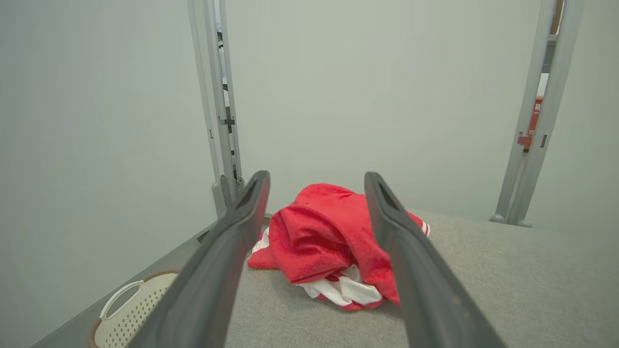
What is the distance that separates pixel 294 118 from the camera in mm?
887

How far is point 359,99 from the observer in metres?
0.78

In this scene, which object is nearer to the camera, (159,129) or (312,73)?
(159,129)

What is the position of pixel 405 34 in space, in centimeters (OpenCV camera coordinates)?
(28.0, -38.2, 67.2)

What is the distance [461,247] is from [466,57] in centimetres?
54.3

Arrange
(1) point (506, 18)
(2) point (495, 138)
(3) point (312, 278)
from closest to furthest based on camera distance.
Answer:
(3) point (312, 278) → (1) point (506, 18) → (2) point (495, 138)

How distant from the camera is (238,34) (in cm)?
86.5

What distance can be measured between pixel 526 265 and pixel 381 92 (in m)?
0.57

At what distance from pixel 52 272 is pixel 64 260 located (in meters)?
0.03

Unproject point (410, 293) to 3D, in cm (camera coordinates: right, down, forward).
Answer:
(2.8, 3.5, 6.4)

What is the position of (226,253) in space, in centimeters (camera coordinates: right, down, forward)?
(-2.4, 2.6, 6.9)

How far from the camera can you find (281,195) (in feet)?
3.38

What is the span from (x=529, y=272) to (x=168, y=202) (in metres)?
0.85

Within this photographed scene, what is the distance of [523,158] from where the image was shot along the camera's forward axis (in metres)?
0.66

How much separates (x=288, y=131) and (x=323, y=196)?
611 mm

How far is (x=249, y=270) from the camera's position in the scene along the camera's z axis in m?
0.35

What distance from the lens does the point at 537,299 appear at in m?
0.27

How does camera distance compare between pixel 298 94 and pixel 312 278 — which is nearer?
pixel 312 278

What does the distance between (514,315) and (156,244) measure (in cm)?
81.6

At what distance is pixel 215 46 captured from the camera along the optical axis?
83.7 centimetres

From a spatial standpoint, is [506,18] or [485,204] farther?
[485,204]

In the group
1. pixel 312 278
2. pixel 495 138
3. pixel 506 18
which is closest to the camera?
pixel 312 278

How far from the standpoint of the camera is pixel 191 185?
82.1cm
